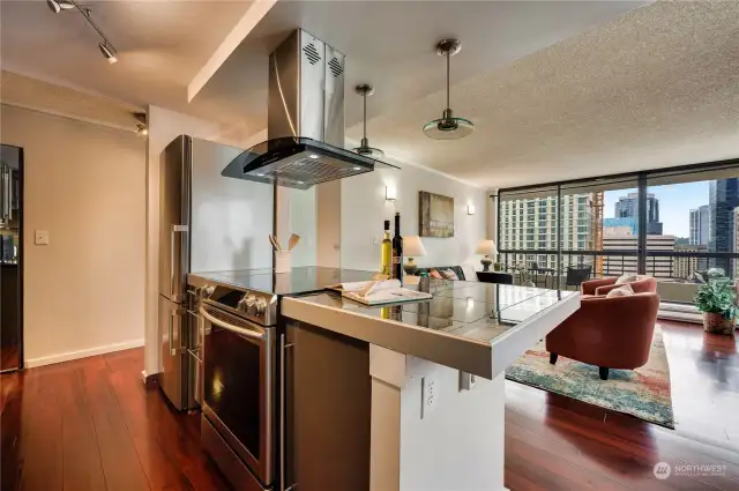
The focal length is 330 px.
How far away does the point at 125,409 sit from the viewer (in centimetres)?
219

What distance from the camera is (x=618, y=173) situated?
5.53 metres

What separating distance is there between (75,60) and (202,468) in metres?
2.52

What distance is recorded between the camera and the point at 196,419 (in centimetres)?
209

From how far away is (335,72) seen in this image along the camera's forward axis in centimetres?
176

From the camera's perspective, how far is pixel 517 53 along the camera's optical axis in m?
1.75

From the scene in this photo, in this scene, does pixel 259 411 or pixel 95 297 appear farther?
pixel 95 297

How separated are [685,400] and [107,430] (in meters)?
3.89

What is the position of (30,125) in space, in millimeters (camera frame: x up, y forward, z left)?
(1050, 2850, 2964)

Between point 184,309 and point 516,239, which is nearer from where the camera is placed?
point 184,309

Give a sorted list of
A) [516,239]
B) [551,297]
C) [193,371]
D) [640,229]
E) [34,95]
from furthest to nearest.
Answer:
[516,239], [640,229], [34,95], [193,371], [551,297]

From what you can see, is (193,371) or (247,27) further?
(193,371)

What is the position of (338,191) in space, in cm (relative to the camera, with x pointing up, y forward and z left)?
(66, 394, 37)

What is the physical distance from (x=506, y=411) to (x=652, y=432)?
827mm

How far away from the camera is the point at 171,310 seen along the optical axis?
2.22 metres

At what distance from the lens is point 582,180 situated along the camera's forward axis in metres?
5.97

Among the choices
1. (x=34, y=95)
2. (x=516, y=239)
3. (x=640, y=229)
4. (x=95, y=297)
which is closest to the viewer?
(x=34, y=95)

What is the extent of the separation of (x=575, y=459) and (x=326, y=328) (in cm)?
166

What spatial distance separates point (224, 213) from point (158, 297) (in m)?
0.91

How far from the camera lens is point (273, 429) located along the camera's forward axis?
1254 millimetres

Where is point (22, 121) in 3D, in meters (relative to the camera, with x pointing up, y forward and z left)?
(1.07, 2.82, 3.00)

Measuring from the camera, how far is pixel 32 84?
242 cm

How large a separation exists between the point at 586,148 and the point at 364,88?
3.43 m
